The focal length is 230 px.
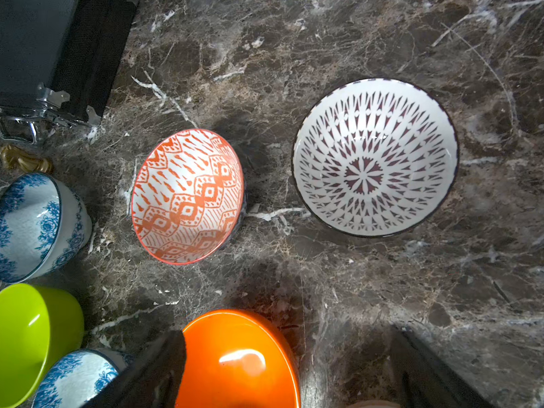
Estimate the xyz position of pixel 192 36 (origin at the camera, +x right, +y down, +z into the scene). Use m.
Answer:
(-0.107, -0.214, 0.326)

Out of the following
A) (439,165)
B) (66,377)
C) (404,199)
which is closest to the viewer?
(439,165)

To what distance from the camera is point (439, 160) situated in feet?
0.525

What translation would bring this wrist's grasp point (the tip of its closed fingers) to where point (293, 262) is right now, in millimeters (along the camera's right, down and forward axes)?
(16, 2, 132)

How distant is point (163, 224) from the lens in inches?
9.44

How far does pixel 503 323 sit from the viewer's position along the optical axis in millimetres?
166

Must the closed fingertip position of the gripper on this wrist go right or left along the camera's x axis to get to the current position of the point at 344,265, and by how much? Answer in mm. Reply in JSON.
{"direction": "right", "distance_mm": 62}

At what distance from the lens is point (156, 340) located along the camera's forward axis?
256mm

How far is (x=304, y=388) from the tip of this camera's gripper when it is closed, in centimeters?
15.1

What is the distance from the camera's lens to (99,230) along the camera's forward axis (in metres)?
0.311

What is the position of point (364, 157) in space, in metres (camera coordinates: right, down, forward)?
(0.087, -0.040, 0.210)

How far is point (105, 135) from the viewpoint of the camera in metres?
0.341

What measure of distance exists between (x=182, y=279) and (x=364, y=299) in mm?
193

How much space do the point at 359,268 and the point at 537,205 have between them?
14.8 cm

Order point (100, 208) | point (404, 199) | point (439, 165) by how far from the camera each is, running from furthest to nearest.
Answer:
point (100, 208)
point (404, 199)
point (439, 165)

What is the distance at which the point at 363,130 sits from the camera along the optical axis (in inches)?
8.11

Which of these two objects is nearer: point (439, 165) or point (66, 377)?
point (439, 165)

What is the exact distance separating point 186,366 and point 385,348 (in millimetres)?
169

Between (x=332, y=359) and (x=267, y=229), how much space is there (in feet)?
0.415

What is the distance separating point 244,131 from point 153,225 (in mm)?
135

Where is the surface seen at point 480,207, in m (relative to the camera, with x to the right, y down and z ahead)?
(0.178, 0.003, 0.185)

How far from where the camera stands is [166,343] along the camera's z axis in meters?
0.085

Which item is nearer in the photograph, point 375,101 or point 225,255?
point 375,101

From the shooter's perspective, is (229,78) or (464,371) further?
(229,78)

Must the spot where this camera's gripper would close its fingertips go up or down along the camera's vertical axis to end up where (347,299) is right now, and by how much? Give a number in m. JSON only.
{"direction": "down", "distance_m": 0.028}

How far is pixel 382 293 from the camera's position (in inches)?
7.74

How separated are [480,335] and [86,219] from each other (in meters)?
0.417
